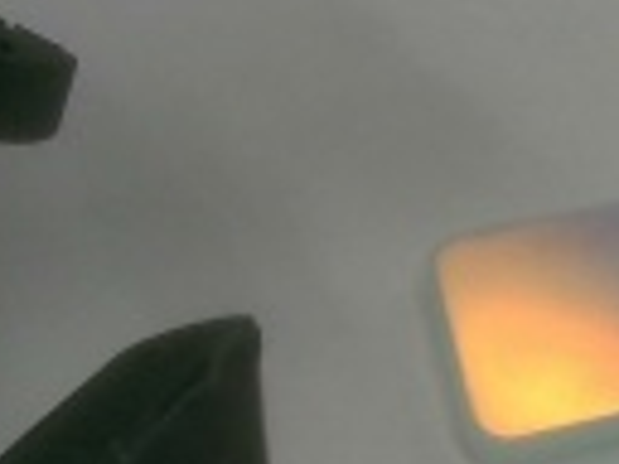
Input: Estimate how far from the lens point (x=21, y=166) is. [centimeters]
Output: 36.8 centimeters
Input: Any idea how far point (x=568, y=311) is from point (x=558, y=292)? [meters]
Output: 0.008 meters
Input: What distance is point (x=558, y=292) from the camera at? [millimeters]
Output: 279 millimeters
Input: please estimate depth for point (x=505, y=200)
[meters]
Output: 0.315 meters
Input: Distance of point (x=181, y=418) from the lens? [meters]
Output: 0.082 meters
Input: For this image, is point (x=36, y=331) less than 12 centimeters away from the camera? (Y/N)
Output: N
